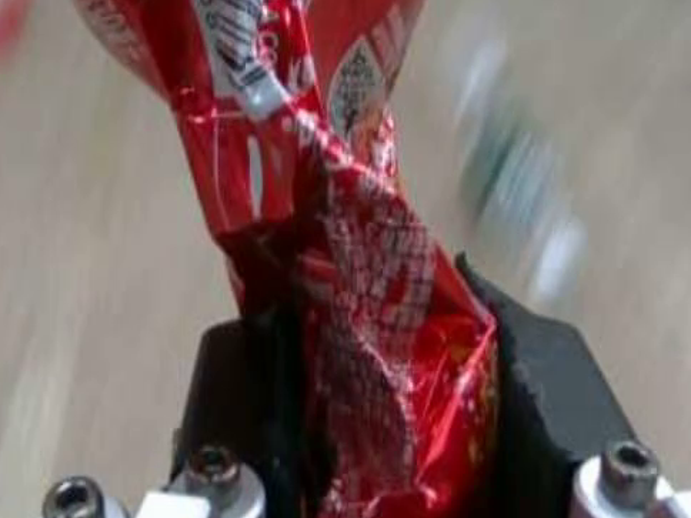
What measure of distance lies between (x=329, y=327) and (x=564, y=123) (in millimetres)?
842

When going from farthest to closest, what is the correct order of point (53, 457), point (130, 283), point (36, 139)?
point (36, 139)
point (130, 283)
point (53, 457)

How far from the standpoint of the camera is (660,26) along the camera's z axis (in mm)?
1118

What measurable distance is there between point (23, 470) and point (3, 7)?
793 millimetres

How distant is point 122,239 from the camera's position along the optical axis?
0.688 meters

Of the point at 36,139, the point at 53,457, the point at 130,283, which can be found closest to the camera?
the point at 53,457

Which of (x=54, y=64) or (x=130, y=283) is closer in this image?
(x=130, y=283)

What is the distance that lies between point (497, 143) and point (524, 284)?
22.4 cm

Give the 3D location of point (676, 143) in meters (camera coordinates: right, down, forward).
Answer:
(0.393, -0.102, 0.858)

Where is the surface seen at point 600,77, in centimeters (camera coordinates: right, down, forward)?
(34.6, -18.3, 98.2)

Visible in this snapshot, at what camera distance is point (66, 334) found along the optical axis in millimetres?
590

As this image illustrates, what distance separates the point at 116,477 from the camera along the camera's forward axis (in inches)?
19.23

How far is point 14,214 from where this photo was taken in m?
0.712

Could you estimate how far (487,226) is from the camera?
2.374ft

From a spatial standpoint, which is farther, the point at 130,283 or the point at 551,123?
the point at 551,123

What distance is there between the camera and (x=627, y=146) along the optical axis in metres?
0.850

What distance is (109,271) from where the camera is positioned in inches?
25.64

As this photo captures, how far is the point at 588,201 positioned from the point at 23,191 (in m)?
0.605

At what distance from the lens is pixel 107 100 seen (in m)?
0.888

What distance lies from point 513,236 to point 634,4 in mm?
623

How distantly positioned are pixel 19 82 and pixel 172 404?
545 mm

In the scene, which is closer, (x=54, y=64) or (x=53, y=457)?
(x=53, y=457)

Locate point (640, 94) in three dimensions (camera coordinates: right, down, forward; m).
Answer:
(0.387, -0.160, 0.949)
